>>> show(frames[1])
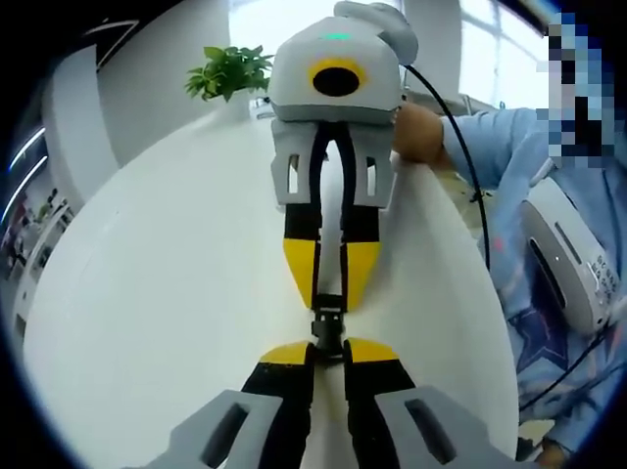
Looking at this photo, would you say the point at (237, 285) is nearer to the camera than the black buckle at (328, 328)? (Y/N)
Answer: N
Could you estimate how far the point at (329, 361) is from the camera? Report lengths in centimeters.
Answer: 11.8
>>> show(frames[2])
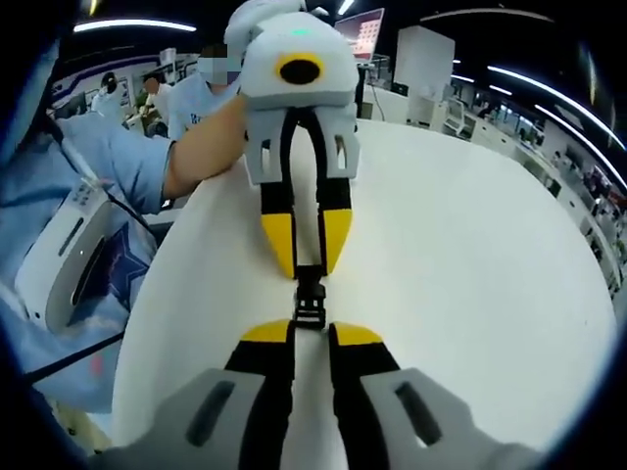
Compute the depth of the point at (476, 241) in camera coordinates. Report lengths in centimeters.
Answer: 19.7
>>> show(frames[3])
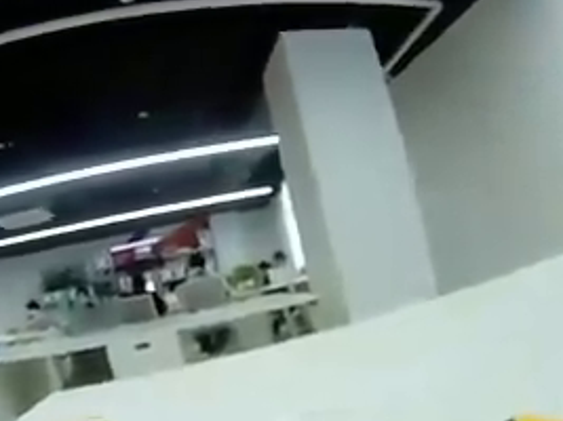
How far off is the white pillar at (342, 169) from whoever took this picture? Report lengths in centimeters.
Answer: 302.6
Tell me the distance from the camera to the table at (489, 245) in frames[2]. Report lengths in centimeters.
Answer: 19.2
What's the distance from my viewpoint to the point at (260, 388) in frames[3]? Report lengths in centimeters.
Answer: 65.1
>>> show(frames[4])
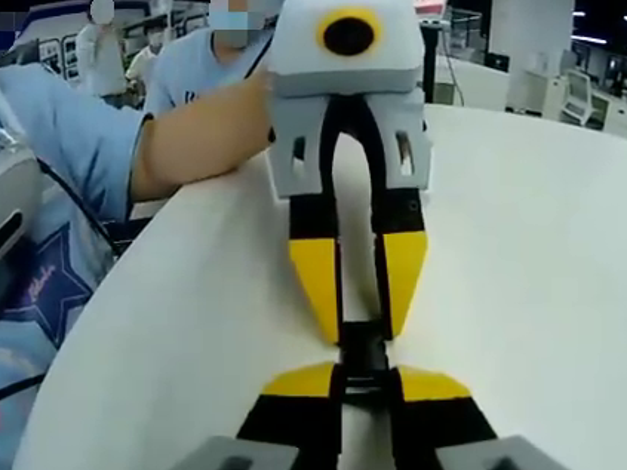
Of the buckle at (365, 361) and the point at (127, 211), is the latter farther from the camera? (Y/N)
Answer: Y
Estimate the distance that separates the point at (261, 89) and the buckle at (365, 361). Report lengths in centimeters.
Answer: 23.6
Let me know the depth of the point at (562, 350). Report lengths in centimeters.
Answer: 11.7
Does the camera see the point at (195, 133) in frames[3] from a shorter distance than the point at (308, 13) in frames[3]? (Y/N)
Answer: N
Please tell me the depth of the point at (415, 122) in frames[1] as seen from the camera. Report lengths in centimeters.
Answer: 25.2
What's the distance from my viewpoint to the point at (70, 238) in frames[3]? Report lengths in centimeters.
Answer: 473.4
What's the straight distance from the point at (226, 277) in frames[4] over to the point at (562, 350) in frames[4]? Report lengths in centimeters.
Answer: 19.9
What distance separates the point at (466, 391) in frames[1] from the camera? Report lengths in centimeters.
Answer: 9.1
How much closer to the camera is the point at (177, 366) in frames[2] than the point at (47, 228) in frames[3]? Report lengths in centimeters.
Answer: 452.3
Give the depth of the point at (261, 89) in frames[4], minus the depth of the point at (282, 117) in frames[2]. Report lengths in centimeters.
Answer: 13.5
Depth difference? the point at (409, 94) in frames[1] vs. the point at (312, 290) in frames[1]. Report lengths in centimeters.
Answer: 125.8
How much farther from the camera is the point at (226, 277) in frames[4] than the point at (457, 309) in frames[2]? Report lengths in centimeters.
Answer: 5.0
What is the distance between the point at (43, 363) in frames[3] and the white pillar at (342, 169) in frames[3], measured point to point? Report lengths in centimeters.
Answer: 251.6
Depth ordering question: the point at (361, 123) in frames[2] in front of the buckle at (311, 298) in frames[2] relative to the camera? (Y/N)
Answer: N
